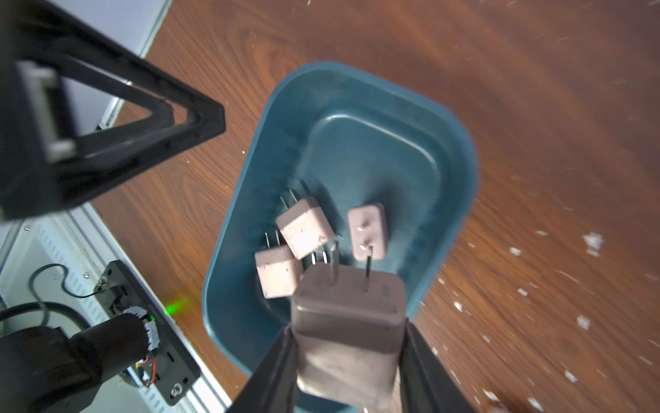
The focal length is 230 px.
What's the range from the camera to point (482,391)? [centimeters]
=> 20.8
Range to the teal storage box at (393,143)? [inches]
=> 8.4
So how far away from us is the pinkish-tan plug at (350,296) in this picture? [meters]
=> 0.081
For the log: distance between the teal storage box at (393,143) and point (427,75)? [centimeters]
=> 6.0
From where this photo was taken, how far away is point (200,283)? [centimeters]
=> 29.7
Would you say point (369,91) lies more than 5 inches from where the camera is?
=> yes
